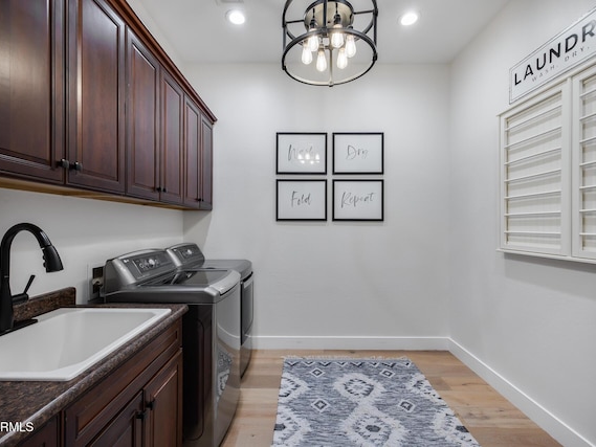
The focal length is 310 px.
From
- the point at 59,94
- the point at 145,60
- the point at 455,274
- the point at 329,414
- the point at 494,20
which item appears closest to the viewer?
the point at 59,94

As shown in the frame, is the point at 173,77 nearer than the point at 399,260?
Yes

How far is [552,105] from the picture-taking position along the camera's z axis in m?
1.77

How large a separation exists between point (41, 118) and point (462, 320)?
10.4ft

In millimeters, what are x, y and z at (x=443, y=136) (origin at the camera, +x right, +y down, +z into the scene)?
(1422, -851, 3007)

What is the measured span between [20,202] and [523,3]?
310 cm

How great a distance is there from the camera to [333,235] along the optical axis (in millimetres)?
2989

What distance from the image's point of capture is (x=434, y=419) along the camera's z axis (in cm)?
194

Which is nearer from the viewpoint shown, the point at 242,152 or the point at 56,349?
the point at 56,349

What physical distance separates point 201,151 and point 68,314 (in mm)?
1643

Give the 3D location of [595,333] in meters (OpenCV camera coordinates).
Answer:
(1.48, 0.55, 1.55)

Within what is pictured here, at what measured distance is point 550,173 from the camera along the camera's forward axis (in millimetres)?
1779

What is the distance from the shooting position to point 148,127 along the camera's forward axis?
1.71 meters

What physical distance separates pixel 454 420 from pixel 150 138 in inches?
98.9

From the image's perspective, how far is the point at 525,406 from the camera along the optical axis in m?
2.00

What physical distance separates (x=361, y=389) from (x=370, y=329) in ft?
2.63

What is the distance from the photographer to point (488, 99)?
7.87 ft

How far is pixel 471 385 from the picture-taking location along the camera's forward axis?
2.35 metres

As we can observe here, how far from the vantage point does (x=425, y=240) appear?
3.01m

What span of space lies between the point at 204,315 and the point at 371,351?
1967 millimetres

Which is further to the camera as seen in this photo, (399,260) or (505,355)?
(399,260)

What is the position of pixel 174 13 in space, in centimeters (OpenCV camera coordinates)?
(-92, -157, 226)

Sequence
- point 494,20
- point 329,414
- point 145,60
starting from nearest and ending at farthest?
point 145,60, point 329,414, point 494,20
